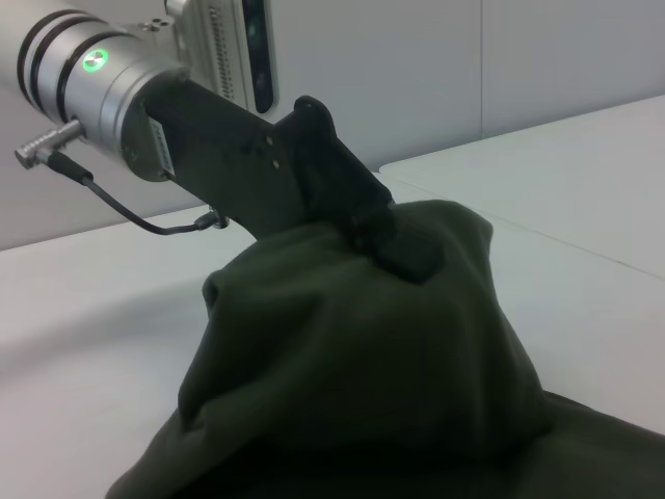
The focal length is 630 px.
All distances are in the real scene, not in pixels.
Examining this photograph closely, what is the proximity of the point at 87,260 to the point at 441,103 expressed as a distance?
1.732ft

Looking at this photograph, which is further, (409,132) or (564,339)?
(409,132)

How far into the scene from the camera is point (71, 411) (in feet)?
1.35

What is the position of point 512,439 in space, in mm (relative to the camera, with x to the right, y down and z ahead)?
(86, 93, 314)

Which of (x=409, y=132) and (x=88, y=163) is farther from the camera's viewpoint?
(x=409, y=132)

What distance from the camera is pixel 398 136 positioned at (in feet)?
2.93

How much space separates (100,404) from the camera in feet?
1.36

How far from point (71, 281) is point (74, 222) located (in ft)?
0.49

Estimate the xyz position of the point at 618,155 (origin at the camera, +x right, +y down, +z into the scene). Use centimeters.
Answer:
(34.9, -11.9, 79.1)

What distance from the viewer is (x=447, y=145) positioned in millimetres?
938

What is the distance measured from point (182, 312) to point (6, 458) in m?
0.18

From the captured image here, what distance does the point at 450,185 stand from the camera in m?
0.76

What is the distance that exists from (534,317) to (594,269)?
9.5cm

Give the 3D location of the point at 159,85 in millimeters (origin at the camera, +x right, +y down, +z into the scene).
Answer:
(-94, -87, 334)

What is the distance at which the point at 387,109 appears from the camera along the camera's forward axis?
872 millimetres

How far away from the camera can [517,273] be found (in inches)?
20.26

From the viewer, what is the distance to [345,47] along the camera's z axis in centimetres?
81.2

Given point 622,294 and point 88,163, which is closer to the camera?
point 622,294

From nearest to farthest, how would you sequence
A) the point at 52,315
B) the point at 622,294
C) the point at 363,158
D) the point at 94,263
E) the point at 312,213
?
the point at 312,213 < the point at 622,294 < the point at 52,315 < the point at 94,263 < the point at 363,158

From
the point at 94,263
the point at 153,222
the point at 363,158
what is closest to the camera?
the point at 94,263

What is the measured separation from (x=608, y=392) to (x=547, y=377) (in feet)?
0.11

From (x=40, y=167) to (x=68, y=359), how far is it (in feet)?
1.01

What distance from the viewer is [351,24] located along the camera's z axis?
2.642 feet
